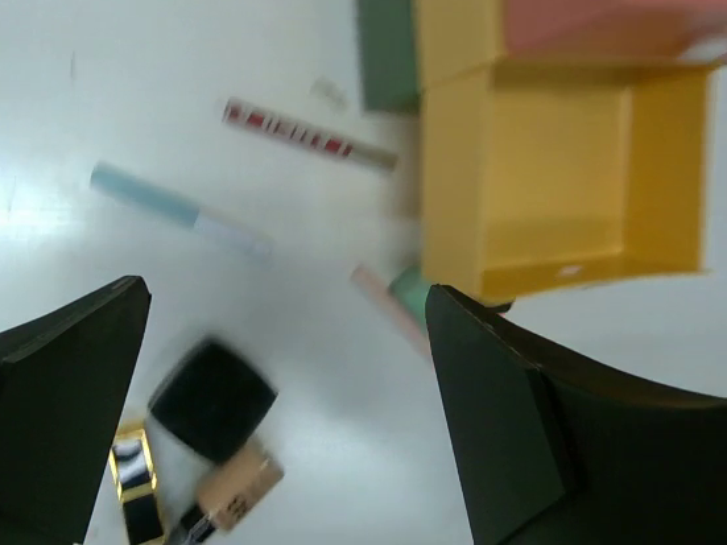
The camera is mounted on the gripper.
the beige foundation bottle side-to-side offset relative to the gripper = Left: 34 mm.
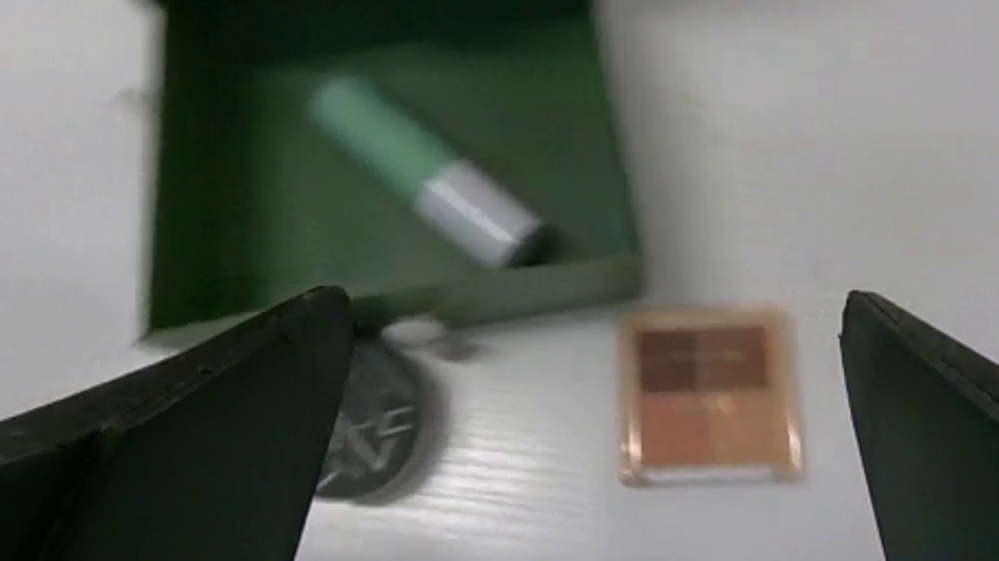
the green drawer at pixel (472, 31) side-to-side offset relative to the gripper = Left: 69 mm.
